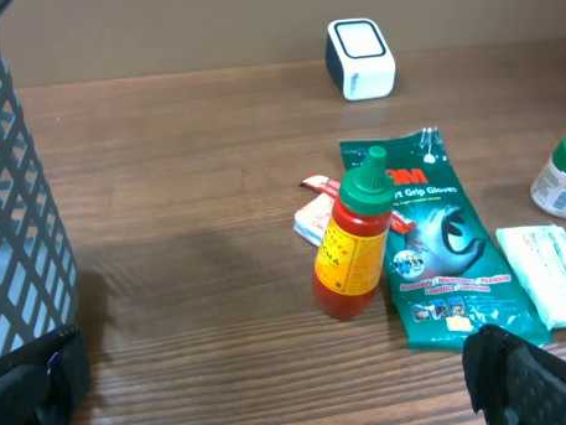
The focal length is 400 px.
the sauce bottle located at (x=348, y=263) along-axis distance ahead of gripper:
201 millimetres
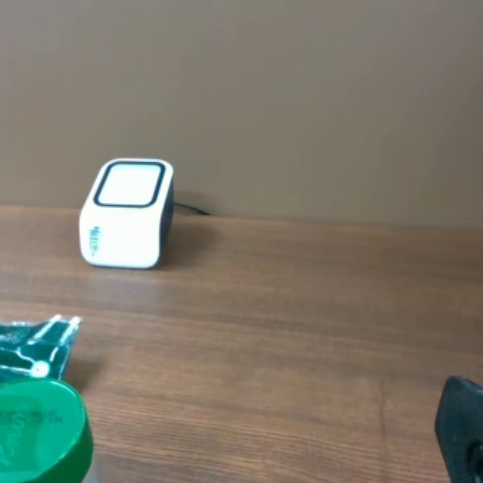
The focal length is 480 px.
the packet located at (x=8, y=351) along-axis distance ahead of gripper:
218 millimetres
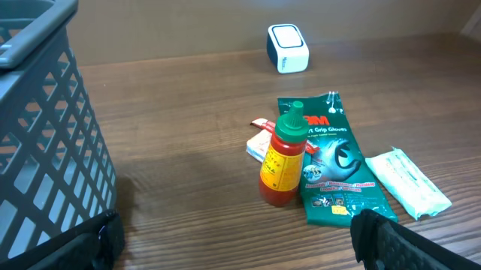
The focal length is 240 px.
the green lid along-axis distance ahead of gripper:
193 millimetres
